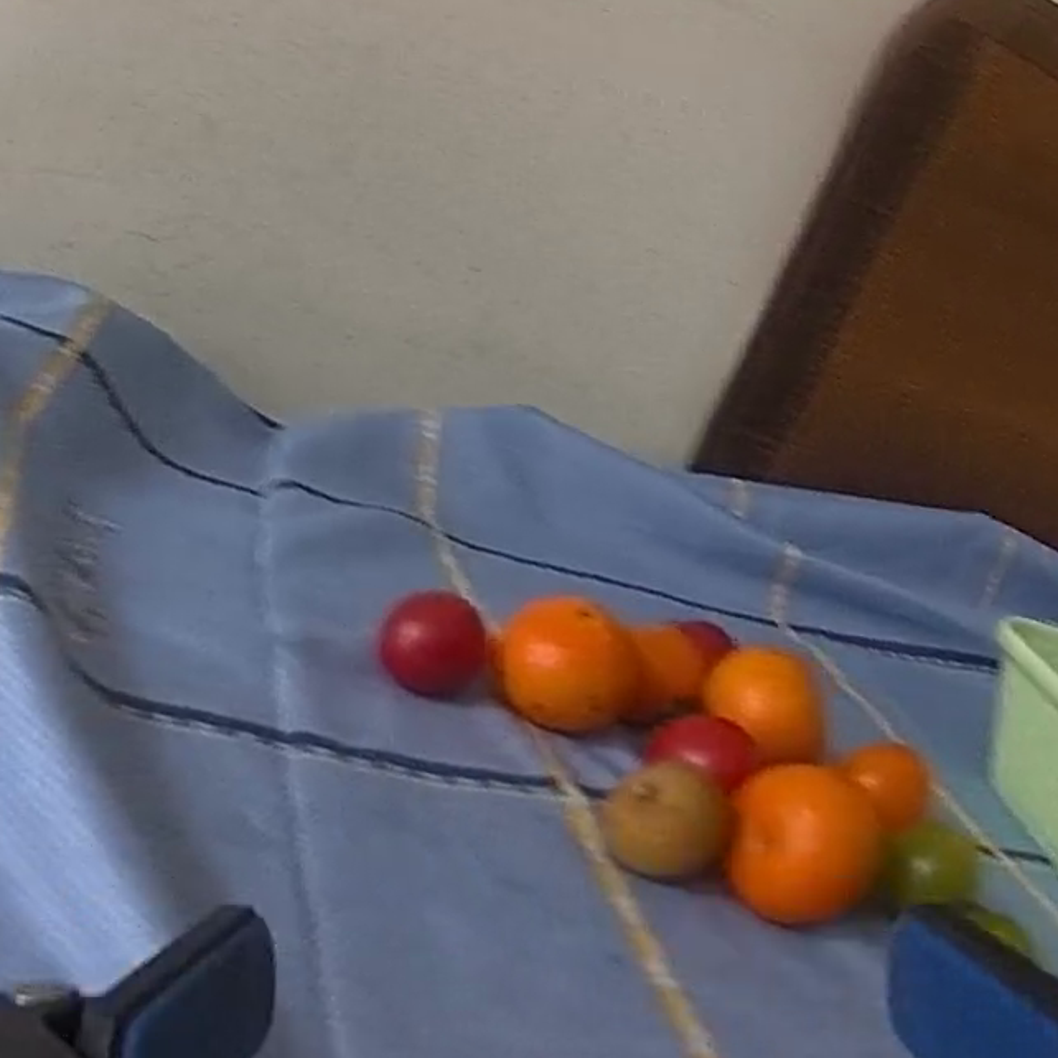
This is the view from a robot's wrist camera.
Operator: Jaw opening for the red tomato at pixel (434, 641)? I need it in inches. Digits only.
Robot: 1.1
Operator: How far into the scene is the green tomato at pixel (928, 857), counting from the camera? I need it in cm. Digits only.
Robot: 29.8
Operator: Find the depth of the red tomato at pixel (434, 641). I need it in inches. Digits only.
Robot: 12.2
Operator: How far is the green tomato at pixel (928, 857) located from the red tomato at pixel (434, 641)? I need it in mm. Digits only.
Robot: 136
